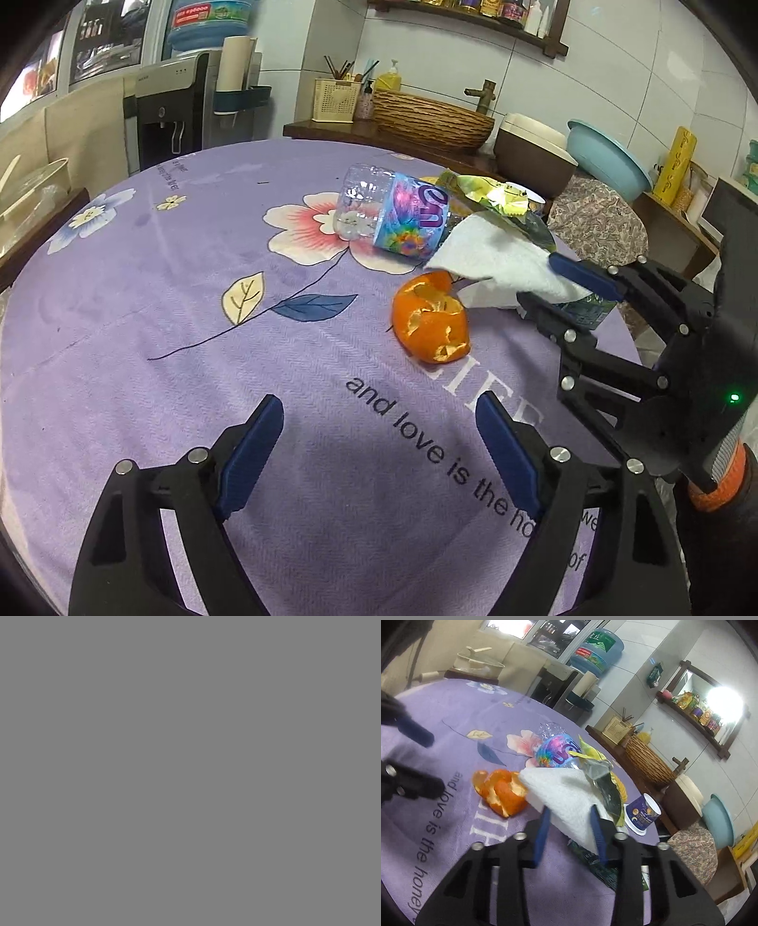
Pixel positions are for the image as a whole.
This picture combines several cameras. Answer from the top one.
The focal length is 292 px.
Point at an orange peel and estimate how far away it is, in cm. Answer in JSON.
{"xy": [432, 322], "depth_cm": 17.0}
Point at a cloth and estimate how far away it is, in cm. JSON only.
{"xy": [143, 294], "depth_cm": 16.4}
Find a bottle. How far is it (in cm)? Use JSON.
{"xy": [394, 219], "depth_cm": 20.6}
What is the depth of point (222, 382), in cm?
14.0
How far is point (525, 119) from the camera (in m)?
0.51
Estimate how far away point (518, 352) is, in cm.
20.3
